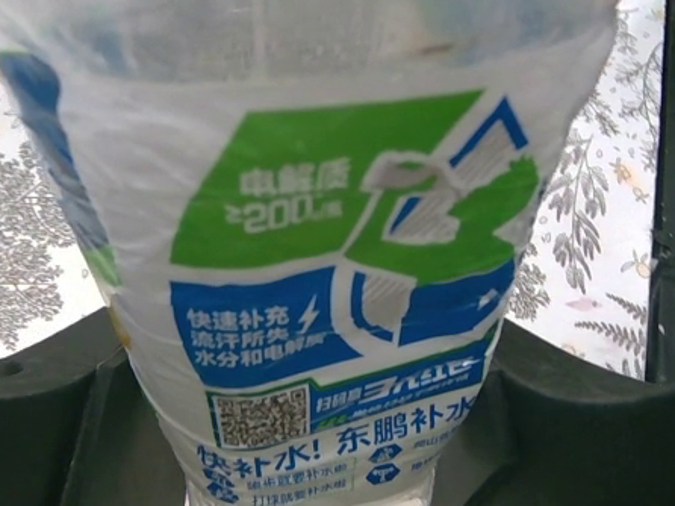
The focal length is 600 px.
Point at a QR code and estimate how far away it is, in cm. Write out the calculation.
Pixel: (264, 420)
Endpoints: (217, 424), (307, 413)
Apparent size = √((307 - 217)² + (424 - 413)²) = 91 px
Physical size ≈ 1.0 cm
Depth = focal length · physical size / apparent size = 600 · 1.0 / 91 = 6.6 cm
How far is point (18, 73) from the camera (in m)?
0.046
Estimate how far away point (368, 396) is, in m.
0.069
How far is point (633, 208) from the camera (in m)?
0.333
